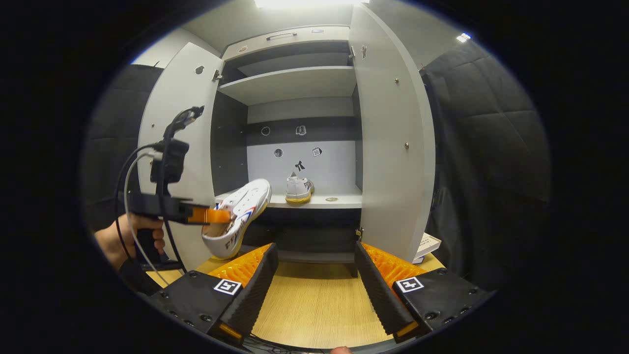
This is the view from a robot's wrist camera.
**How far does the shoe cabinet at (x=295, y=83) lie from the point of view of this shot?
1. 0.42 m
2. 0.21 m**
1

**Camera distance of the surface at (x=274, y=210)?
1. 1.16 m
2. 0.71 m
3. 1.91 m
4. 0.43 m**
2

**Tell me how far it is between the shoe cabinet at (x=295, y=83) and the surface at (x=236, y=78).
1. 0.26 m
2. 0.49 m**
1

**Calculate the distance from the surface at (x=415, y=257) to the surface at (x=274, y=210).
1. 0.67 m
2. 1.06 m**
1

**I want the depth gap: how far behind the surface at (x=214, y=97) is the surface at (x=415, y=257)?
1. 0.06 m
2. 0.10 m
3. 0.04 m**
2

**Pick the farther one: the surface at (x=236, y=78) or the surface at (x=411, y=87).
1. the surface at (x=411, y=87)
2. the surface at (x=236, y=78)**
2

